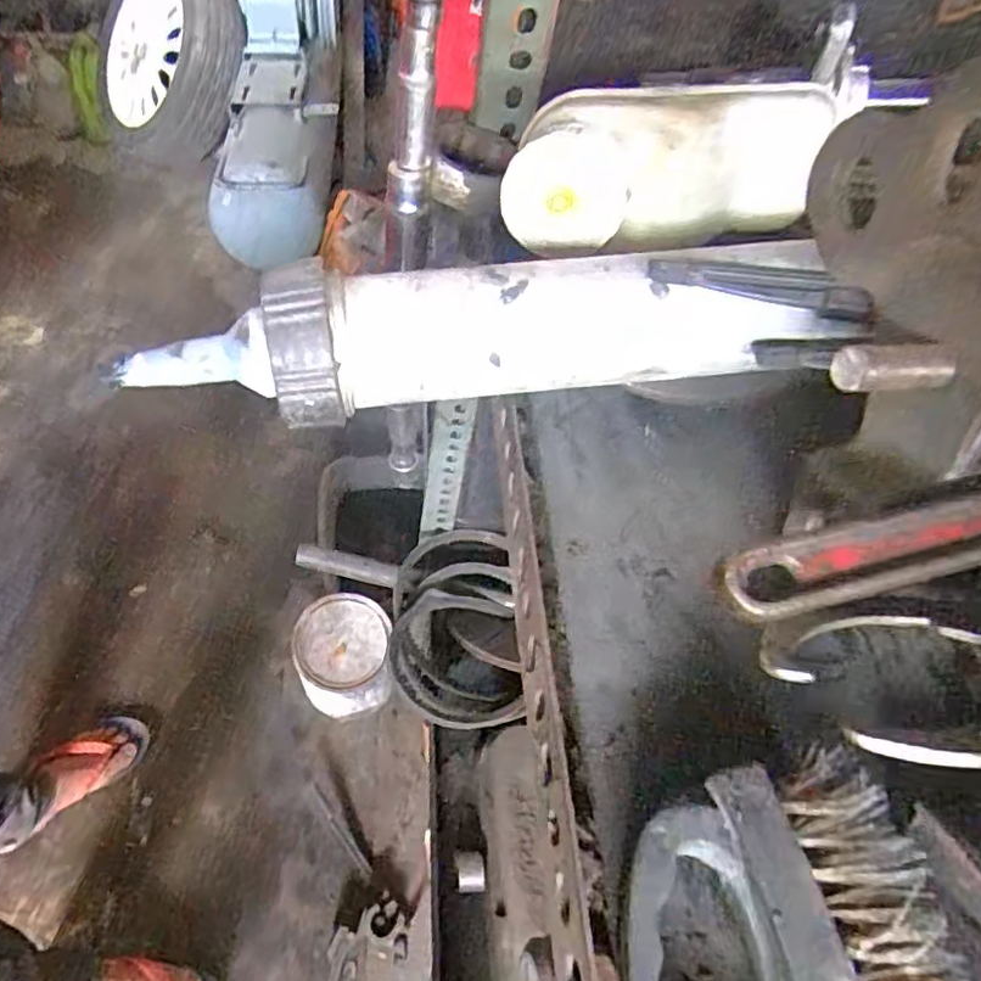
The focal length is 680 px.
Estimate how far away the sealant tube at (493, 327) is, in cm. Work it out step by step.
Edge pixels: (114, 365), (872, 332)
True span ≈ 30.7 cm
Span in the image = √((872 − 114)² + (365 − 332)²) = 759 px
Depth = focal length × true span / span in the image = 680 × 30.7 / 759 = 27.5 cm
